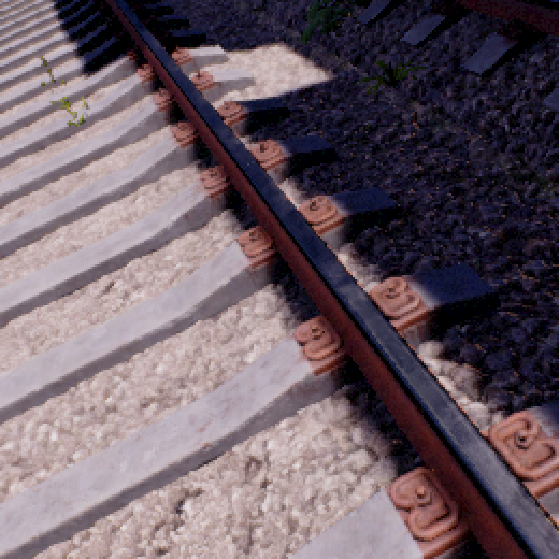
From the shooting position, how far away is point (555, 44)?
3.73 metres

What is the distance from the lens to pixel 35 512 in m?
2.33

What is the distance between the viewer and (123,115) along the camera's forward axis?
5.38 meters

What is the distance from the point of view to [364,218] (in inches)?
117

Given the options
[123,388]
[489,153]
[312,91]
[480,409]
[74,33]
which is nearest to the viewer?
[480,409]

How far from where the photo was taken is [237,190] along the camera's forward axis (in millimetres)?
3447

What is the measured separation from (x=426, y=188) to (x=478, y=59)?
1.21 metres

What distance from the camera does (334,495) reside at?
2.06 m

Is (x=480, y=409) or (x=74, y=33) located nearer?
(x=480, y=409)

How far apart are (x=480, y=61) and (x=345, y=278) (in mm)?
2244

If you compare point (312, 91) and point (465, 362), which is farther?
point (312, 91)

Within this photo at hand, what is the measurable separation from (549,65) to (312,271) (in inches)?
78.3

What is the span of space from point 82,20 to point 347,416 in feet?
25.5

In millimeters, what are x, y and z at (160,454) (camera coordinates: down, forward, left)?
(590, 2333, 398)

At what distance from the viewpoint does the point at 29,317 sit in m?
3.50

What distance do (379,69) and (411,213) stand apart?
6.06ft

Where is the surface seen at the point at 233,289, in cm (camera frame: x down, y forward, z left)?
(4, 294, 19)

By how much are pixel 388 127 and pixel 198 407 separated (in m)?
2.12

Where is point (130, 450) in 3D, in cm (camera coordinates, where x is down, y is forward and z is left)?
(59, 240, 51)

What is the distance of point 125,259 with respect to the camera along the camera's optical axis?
3.56 meters

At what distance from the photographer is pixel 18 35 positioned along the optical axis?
9.15 metres

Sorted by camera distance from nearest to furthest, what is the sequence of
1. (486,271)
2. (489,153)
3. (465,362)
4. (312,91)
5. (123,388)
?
(465,362)
(486,271)
(123,388)
(489,153)
(312,91)

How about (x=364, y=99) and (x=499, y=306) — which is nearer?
(x=499, y=306)
